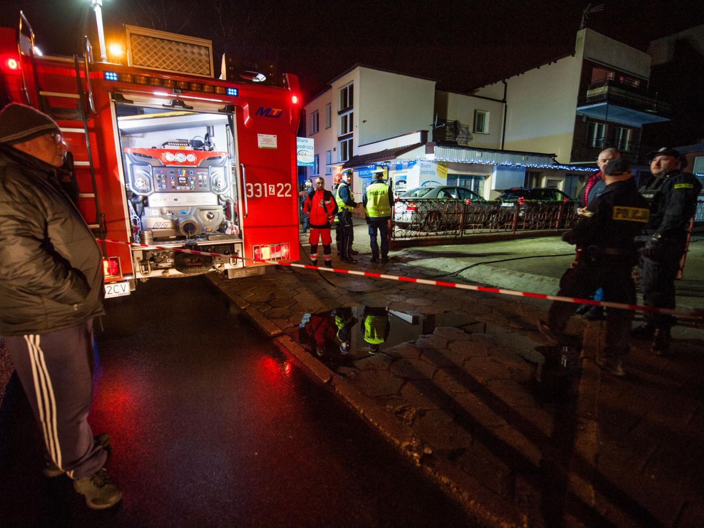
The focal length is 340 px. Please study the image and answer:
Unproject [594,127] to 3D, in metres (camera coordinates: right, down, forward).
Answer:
(16.19, -9.17, 23.53)

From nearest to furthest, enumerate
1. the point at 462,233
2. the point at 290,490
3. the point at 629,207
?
the point at 290,490, the point at 629,207, the point at 462,233

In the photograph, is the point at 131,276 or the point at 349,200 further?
the point at 349,200

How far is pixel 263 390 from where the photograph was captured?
120 inches

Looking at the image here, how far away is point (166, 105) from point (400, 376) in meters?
4.39

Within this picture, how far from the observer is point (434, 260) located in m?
8.09

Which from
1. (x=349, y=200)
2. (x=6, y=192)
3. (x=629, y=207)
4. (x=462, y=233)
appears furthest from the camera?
(x=462, y=233)

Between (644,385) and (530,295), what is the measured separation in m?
1.17

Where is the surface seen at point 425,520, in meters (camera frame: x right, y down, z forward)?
(0.39, 1.37, 1.85)

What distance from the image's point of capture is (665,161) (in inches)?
149

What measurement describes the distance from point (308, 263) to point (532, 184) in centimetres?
2012

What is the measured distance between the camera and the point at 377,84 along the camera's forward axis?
22994mm

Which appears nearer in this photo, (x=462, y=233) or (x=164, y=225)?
(x=164, y=225)

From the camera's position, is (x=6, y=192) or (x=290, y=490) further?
(x=290, y=490)

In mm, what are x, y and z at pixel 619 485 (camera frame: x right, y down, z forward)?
(1566, 1295, 2061)

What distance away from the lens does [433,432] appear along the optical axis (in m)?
2.48

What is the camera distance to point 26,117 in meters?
1.69

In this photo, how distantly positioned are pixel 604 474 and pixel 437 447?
0.98 meters

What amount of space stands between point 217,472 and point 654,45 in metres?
38.2

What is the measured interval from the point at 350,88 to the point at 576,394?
24.6 m

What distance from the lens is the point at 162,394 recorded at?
9.69 feet

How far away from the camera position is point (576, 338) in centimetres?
409

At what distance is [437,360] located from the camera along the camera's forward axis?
352cm
